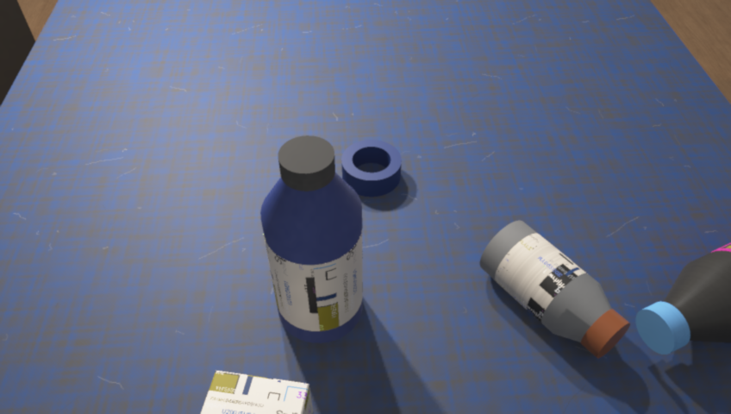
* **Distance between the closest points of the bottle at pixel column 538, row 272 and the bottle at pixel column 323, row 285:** 8.5 cm
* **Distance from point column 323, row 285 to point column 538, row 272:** 14.2 cm
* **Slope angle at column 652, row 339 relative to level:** 90°
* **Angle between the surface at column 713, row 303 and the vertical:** 60°
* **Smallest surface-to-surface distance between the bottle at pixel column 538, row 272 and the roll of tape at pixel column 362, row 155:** 10.7 cm
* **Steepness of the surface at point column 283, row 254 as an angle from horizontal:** 90°
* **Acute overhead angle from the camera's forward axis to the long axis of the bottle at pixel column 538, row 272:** 37°
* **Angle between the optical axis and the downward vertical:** 43°
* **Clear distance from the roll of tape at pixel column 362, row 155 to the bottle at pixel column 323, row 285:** 8.1 cm
